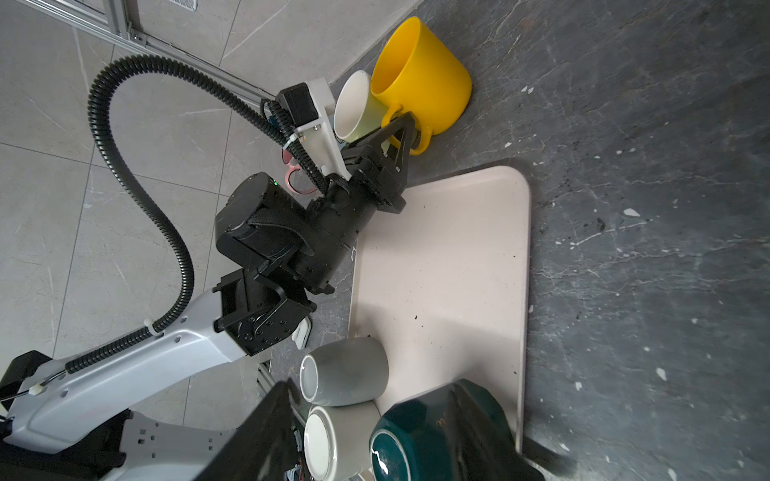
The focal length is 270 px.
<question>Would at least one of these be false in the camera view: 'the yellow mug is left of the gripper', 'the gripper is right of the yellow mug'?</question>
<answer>Yes</answer>
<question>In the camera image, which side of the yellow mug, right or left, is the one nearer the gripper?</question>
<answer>Left</answer>
